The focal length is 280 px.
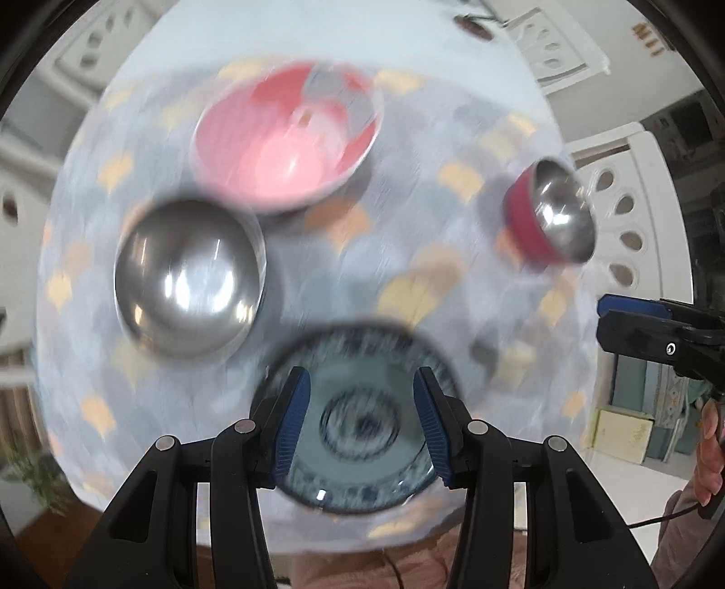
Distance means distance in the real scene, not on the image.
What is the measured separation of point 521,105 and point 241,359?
1.712ft

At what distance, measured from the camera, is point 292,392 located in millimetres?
99

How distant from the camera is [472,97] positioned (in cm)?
27.7

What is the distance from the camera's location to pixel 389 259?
0.791ft

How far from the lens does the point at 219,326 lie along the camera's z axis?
0.546ft

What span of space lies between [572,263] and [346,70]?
0.272 meters

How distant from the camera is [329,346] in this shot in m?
0.209

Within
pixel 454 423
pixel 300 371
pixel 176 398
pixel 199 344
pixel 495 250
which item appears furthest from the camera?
pixel 495 250

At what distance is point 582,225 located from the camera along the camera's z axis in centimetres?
23.3

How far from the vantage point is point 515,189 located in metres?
0.236

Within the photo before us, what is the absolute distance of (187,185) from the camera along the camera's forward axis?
0.209 meters

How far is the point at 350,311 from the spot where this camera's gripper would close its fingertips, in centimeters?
10.4

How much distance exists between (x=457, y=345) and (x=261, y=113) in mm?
282

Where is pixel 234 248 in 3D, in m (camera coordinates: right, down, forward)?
(-0.080, -0.035, 0.165)

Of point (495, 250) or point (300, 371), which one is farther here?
point (495, 250)

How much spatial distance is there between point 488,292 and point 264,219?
22.2cm

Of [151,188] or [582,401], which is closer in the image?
[151,188]

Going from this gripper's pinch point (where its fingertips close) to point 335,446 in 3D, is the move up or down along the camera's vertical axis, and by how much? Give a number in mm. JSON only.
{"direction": "down", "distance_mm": 85}

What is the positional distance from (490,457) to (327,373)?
0.162 meters

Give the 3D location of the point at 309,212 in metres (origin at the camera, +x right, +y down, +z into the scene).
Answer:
(-0.044, -0.078, 0.231)

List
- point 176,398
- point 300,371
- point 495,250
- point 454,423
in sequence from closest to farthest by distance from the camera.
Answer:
point 454,423 < point 300,371 < point 176,398 < point 495,250

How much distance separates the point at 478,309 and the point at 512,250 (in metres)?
0.082

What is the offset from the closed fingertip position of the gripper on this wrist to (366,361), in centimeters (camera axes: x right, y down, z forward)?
(0.6, 1.2, 8.5)

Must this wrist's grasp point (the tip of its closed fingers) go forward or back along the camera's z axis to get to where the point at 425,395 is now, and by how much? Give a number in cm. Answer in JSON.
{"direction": "back", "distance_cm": 3.1}

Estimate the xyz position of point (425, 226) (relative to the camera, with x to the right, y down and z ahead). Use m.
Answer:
(0.062, -0.071, 0.250)

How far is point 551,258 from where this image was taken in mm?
230

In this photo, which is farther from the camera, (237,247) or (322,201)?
(322,201)
